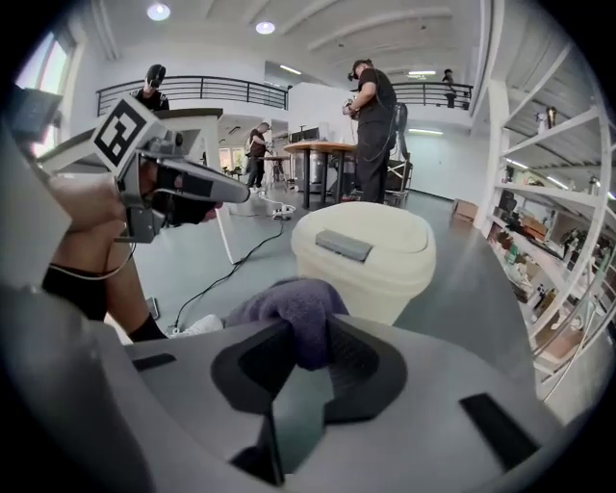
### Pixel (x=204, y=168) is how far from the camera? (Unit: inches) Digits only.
6.3

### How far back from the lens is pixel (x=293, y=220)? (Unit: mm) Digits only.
1414

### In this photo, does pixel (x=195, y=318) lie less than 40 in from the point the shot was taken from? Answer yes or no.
Yes

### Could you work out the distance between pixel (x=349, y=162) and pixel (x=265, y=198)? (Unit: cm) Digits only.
149.5

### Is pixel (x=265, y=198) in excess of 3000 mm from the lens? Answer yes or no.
No

